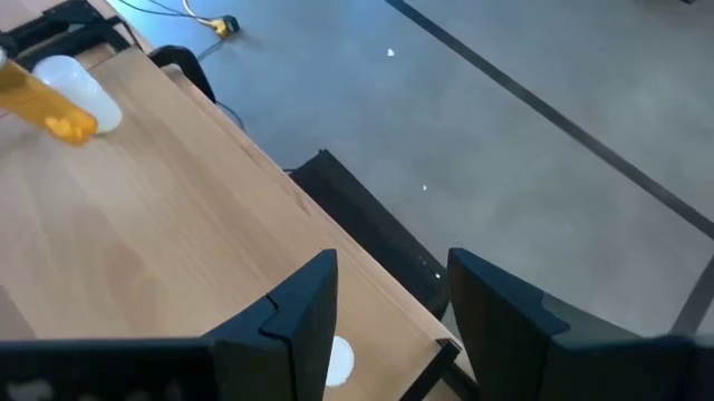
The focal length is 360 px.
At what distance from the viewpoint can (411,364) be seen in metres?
0.264

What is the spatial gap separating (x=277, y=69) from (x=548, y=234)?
53.51 inches

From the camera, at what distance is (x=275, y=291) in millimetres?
76

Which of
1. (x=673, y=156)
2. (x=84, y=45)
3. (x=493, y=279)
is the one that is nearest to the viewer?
(x=493, y=279)

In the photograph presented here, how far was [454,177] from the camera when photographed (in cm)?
150.0

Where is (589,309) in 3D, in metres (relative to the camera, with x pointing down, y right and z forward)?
(0.411, 0.852, 1.357)

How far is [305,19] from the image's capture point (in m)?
1.754

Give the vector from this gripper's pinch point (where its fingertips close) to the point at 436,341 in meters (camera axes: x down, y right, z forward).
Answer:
(0.087, 0.044, 0.161)

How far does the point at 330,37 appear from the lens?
1.724 meters

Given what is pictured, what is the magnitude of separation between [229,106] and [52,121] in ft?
4.725

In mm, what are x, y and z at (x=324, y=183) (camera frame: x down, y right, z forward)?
(-41, -94, 843)

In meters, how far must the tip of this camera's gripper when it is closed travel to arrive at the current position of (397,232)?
0.709

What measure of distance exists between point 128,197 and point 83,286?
72 mm

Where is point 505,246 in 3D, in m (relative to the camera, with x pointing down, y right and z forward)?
(0.180, 0.554, 1.412)

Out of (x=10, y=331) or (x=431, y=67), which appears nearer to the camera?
(x=10, y=331)

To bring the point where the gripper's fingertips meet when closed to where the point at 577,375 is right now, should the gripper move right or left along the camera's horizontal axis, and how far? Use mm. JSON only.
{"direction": "right", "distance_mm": 21}

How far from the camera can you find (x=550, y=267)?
1.400m

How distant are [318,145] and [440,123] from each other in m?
0.545

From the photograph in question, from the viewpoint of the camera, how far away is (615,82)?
1811 mm

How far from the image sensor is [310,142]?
1497mm

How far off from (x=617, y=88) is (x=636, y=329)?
117.0cm

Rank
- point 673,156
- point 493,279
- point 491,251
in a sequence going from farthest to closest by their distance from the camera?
1. point 673,156
2. point 491,251
3. point 493,279

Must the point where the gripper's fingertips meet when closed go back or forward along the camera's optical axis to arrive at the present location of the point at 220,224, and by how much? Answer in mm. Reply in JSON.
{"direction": "forward", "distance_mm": 176}

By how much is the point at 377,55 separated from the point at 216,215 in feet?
5.231

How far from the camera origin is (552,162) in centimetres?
158.4

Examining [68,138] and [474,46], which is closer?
[68,138]

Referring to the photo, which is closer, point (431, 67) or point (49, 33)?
point (49, 33)
